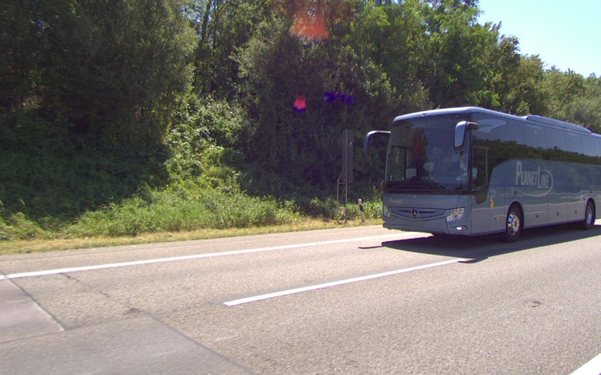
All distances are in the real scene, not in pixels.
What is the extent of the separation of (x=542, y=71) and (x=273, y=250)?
41520mm

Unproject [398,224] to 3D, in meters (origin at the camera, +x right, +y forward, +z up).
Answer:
(2.64, 12.71, -0.96)

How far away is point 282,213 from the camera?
17.9 m

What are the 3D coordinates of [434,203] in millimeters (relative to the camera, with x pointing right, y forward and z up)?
(3342, 11765, -376)

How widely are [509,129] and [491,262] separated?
4.89 meters

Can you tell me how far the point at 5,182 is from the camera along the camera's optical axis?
14.5m

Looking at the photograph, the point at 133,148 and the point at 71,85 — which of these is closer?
the point at 71,85

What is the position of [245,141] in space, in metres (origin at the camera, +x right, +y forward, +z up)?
(-2.79, 23.53, 2.23)

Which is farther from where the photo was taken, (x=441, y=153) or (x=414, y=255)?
(x=441, y=153)

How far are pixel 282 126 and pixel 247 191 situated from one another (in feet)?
14.1

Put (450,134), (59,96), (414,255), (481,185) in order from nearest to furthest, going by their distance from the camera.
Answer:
(414,255), (481,185), (450,134), (59,96)

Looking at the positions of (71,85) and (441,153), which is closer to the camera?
(441,153)

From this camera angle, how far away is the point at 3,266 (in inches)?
325

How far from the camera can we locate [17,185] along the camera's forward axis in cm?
1471

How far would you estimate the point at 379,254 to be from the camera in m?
9.95

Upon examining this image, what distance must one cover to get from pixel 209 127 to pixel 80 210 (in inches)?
384

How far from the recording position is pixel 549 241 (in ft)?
40.6

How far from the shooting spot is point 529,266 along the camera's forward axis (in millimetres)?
8699

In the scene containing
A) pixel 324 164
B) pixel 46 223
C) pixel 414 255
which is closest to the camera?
pixel 414 255

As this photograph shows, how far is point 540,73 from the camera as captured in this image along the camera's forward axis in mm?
50016

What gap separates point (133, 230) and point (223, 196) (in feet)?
13.9

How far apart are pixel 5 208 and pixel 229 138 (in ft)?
36.7

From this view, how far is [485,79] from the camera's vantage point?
3922 cm
